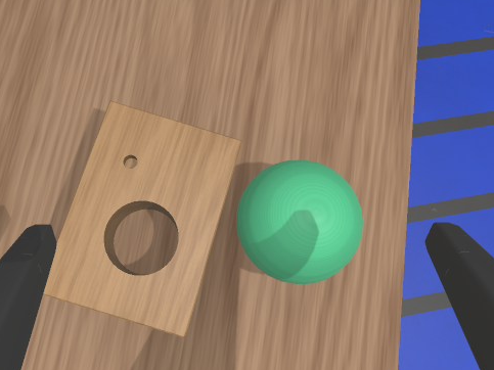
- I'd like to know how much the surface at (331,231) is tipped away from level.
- 21°.
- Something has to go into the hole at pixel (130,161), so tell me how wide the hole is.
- 5 mm.
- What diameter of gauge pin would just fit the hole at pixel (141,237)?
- 25 mm.
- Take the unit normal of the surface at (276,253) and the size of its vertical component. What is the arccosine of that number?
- 50°.
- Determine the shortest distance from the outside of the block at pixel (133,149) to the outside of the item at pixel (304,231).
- 5 mm.
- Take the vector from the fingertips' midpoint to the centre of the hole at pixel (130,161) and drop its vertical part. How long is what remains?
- 43 mm.
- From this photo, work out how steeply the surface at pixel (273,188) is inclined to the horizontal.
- 43°.
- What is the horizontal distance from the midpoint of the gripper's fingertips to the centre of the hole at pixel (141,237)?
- 26 mm.
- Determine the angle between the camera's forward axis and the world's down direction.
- 14°.
